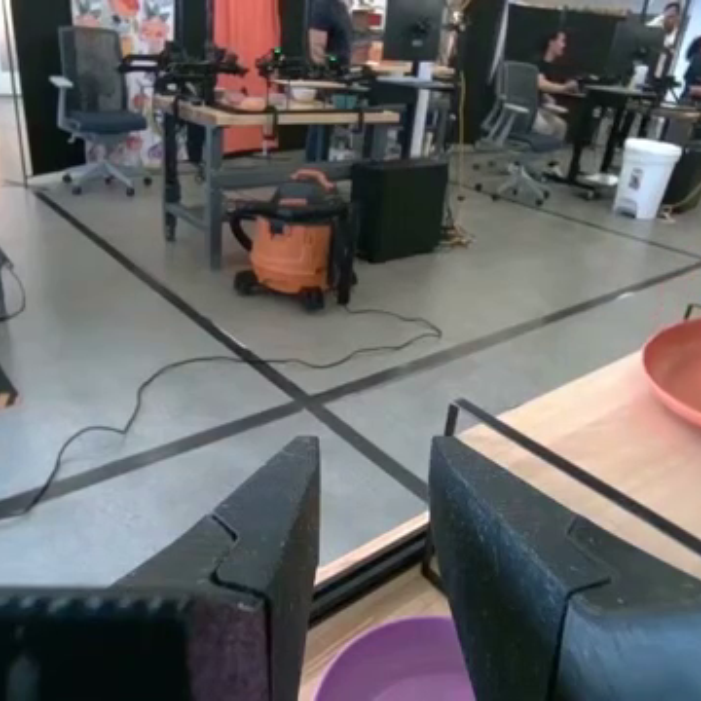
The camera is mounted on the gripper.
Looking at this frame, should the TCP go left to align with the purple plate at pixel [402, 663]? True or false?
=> false
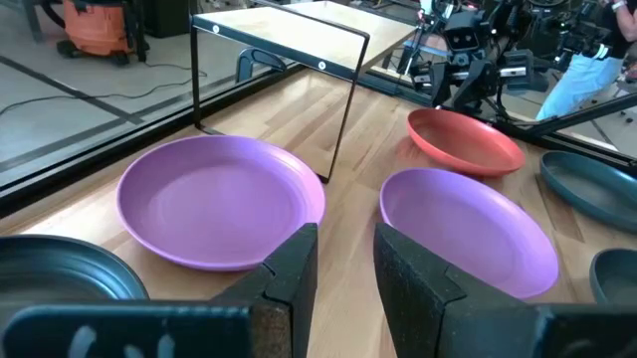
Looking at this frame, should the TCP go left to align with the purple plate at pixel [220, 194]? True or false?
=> true
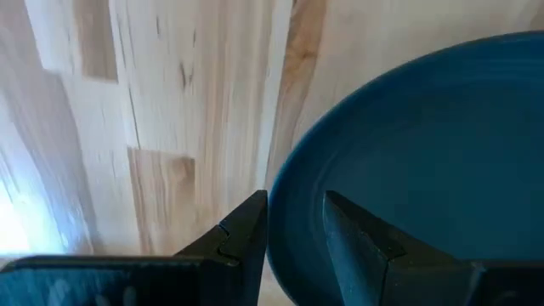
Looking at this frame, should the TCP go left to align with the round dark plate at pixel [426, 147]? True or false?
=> false
